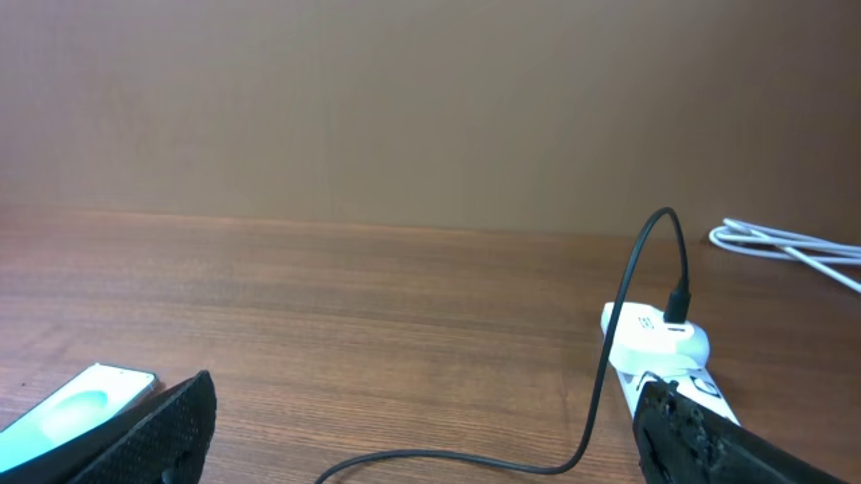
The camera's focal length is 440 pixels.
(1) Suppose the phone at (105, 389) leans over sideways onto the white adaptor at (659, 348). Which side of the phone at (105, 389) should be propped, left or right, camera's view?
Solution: Right.
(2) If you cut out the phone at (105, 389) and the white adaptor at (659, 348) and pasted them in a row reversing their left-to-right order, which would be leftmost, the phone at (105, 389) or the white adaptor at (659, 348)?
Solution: The white adaptor.
